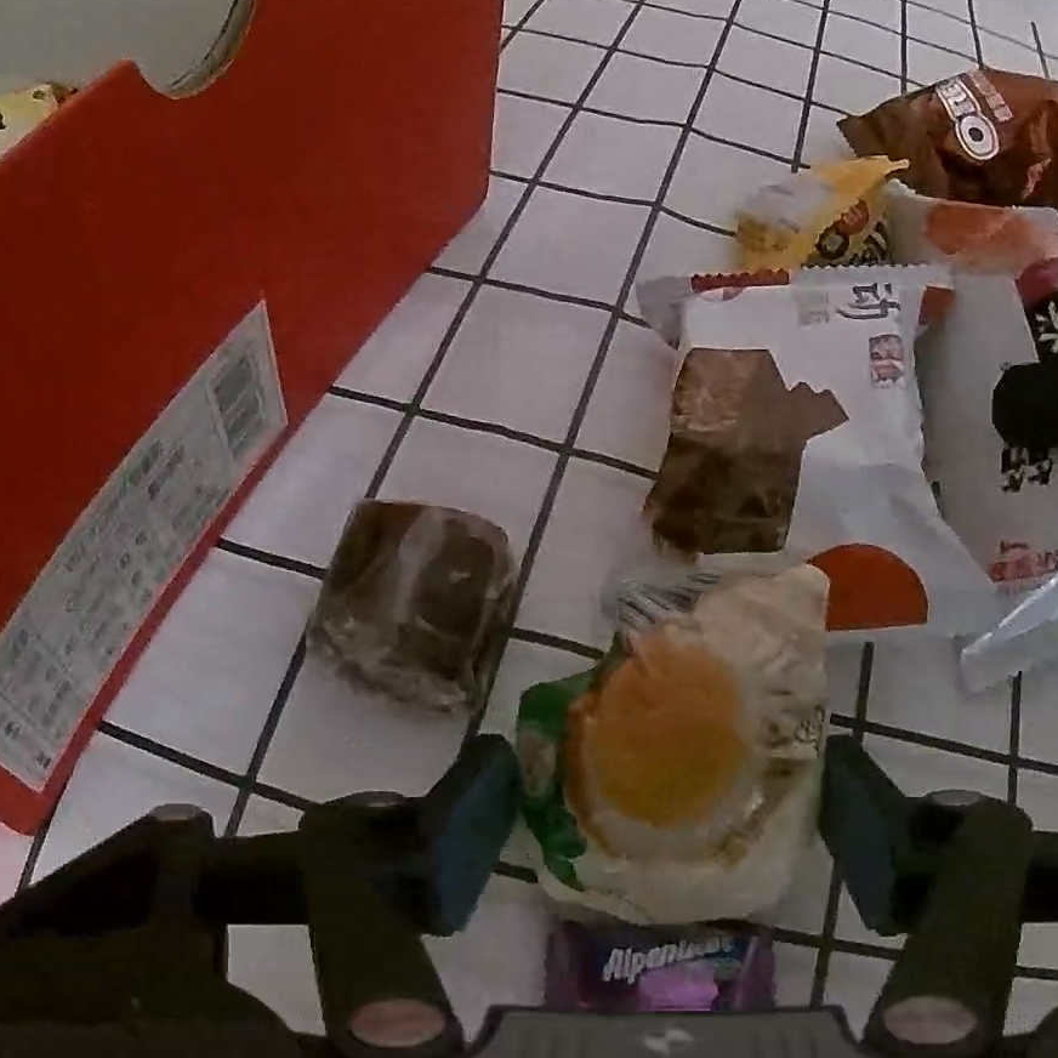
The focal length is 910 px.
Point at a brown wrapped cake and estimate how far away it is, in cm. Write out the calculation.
Pixel: (415, 608)
Edge pixels: (383, 695), (451, 509)
Span in the image = √((451 − 383)² + (695 − 509)²) = 198 px
True span ≈ 3.6 cm
Depth = focal length × true span ÷ span in the image = 910 × 3.6 ÷ 198 = 16.5 cm
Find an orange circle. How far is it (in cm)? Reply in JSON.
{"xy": [687, 749], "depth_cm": 12.9}
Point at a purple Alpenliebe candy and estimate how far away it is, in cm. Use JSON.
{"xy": [661, 966], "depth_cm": 14.3}
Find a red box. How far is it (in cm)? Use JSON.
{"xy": [106, 362], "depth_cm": 11.7}
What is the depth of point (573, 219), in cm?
24.4
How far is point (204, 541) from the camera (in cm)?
16.9
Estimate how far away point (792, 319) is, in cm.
18.9
